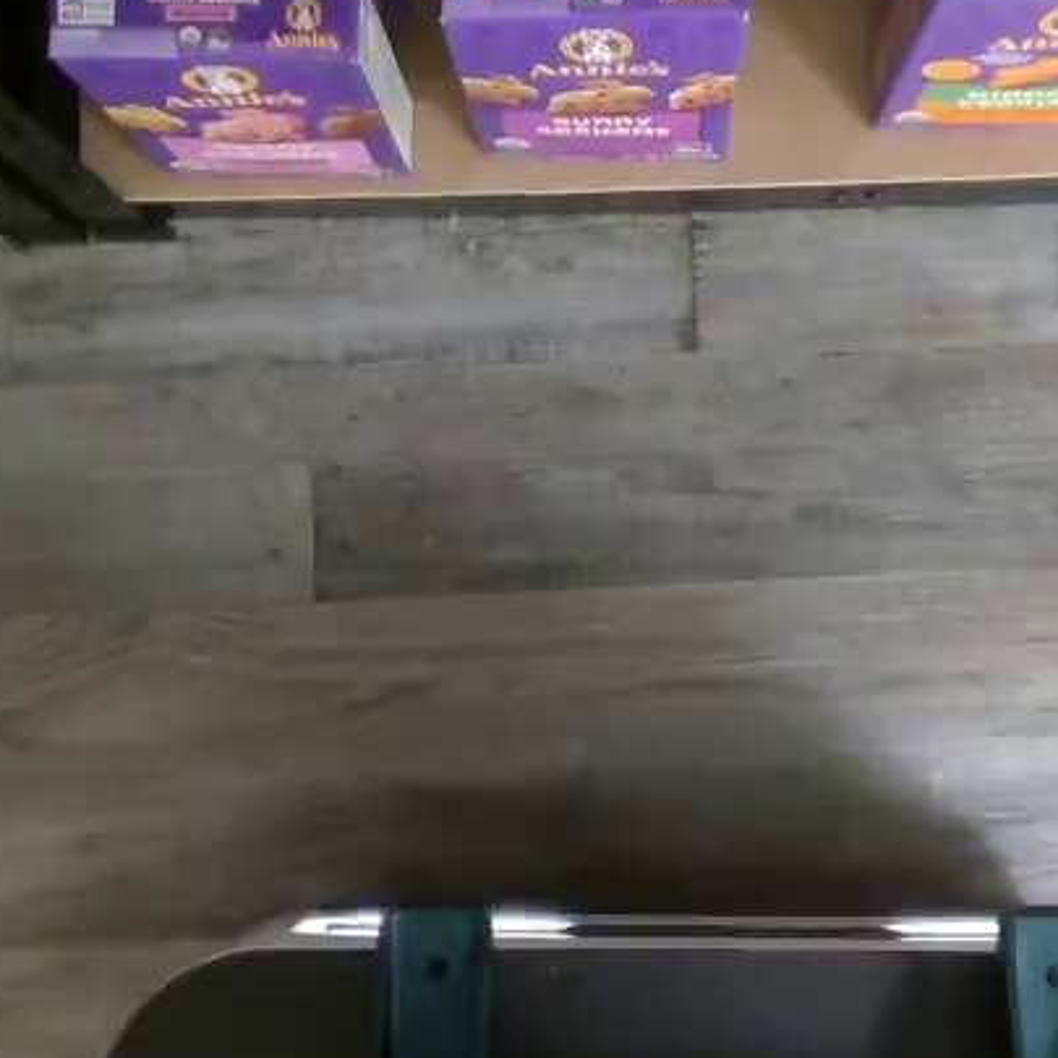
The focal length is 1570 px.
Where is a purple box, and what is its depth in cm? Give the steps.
Location: (594, 35)
Edge pixels: (450, 40), (745, 40)
Size in the image = 745 − 450 = 295 px
Physical size ≈ 13.7 cm
Distance from the camera = focal length × physical size / size in the image = 1570 × 13.7 / 295 = 72.9 cm
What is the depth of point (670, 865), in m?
0.94
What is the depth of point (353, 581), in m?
0.96
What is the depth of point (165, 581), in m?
0.96
